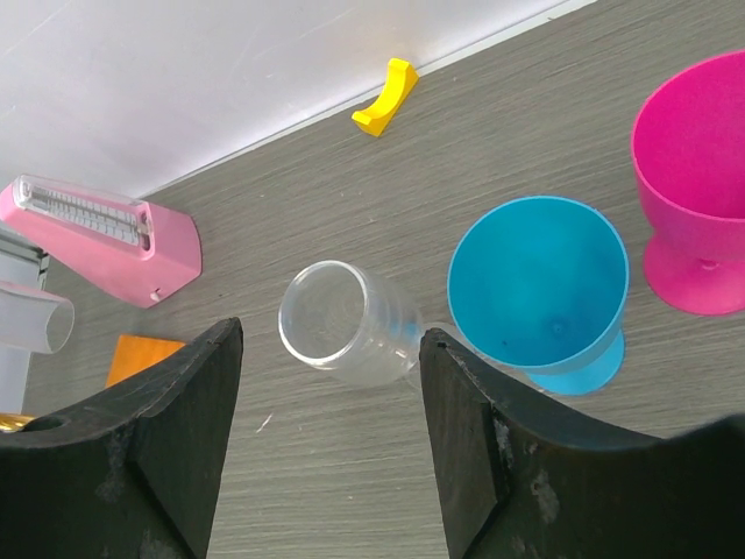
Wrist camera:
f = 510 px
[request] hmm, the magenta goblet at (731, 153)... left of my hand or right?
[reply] right
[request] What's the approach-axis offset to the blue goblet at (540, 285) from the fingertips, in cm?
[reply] approximately 11.5 cm
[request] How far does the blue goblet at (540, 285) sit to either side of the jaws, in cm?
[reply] right 12.9 cm
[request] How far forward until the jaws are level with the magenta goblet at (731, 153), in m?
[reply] approximately 0.140 m
